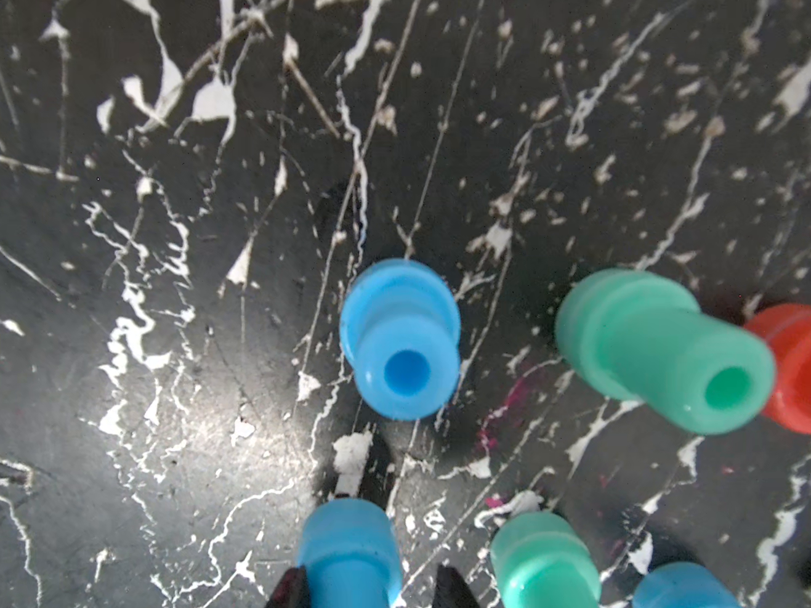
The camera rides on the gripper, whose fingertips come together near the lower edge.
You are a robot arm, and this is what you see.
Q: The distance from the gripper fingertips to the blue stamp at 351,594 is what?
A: 9 mm
